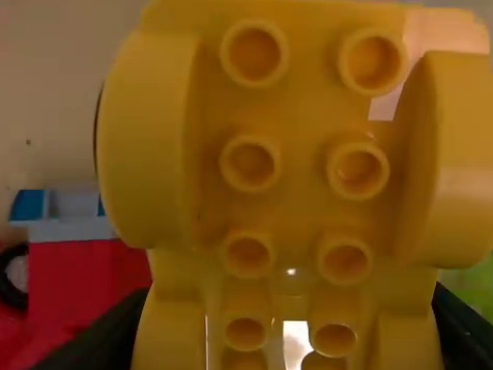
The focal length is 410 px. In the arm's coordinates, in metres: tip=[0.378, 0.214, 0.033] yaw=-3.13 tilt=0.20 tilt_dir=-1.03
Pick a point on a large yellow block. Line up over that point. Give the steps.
Large yellow block: at (305, 116)
Where the gripper would land: (285, 307)
Gap right in the picture ≈ 0.006 m
Gap up in the picture ≈ 0.048 m
Picture right, in the arm's axes = (cos(yaw), sin(yaw)) = (cos(-3.13), sin(-3.13)) = (-1.000, -0.012)
Picture up, in the arm's axes = (-sin(yaw), cos(yaw)) = (0.012, -1.000)
Move = gap right * picture right + gap up * picture up = 0.006 * (-1.000, -0.012) + 0.048 * (0.012, -1.000) = (-0.005, -0.048) m
New position = tip + move = (0.378, 0.214) + (-0.005, -0.048) = (0.373, 0.166) m
Length of the move = sqrt((-0.005)^2 + (-0.048)^2) = 0.048 m
Lined up before moving (within 0.02 m)? 0.048 >= 0.02, so no
